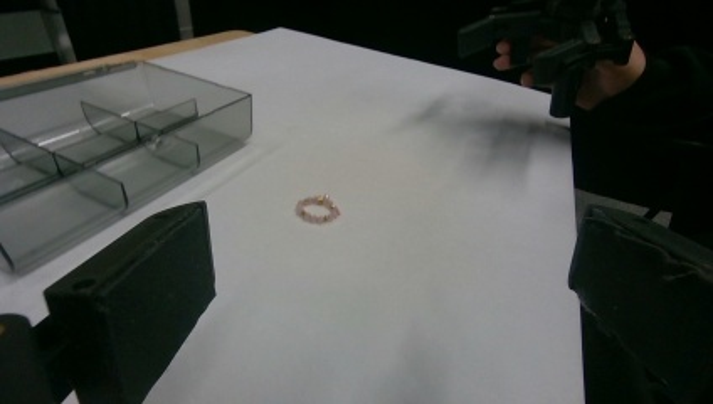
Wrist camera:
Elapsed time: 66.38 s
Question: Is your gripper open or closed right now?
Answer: My gripper is open.

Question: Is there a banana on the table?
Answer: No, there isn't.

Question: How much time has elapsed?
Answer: 66.38 s

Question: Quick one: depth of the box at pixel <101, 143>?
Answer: About 11.1 in

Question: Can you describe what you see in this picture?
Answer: A small beaded ring lies on a white tabletop between two dark gripper jaws, with a clear divided tray on the left and a hand by another dark gripper at the upper right.

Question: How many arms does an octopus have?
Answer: Eight arms.

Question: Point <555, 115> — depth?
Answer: About 14.9 in

